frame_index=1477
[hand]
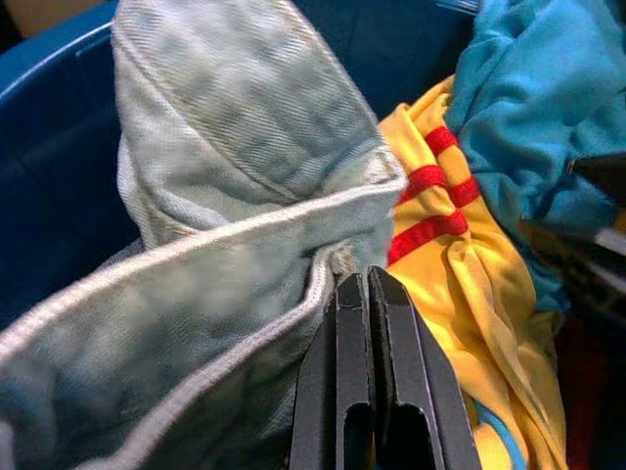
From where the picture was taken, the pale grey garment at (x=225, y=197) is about 0.098 m away.
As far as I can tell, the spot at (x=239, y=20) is 0.084 m from the camera.
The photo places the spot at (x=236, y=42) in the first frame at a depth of 0.090 m.
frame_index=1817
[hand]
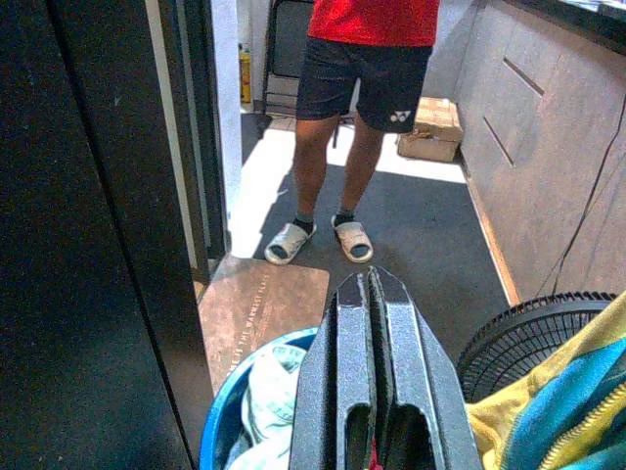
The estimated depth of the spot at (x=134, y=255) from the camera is 0.304 m.
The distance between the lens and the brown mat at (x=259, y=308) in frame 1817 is 1.125 m.
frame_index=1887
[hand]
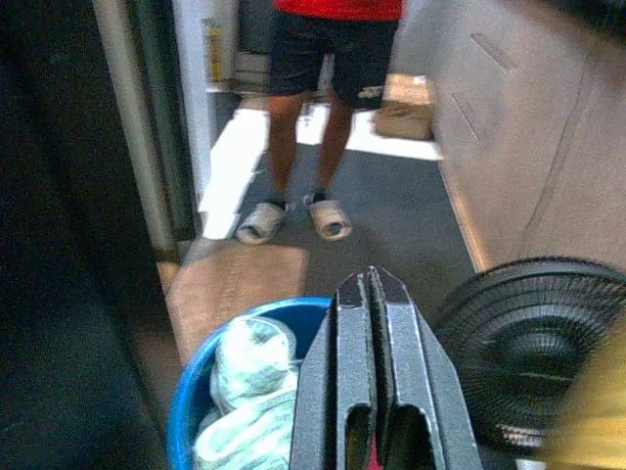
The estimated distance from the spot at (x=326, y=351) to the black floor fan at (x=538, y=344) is 0.528 m.
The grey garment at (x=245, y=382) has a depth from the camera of 0.439 m.
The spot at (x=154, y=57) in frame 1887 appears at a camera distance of 0.927 m.
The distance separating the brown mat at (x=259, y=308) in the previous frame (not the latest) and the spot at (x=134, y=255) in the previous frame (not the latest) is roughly 0.844 m.
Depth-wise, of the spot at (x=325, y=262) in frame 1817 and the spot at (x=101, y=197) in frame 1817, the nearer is the spot at (x=101, y=197) in frame 1817.
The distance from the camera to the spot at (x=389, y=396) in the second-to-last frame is 0.069 m.
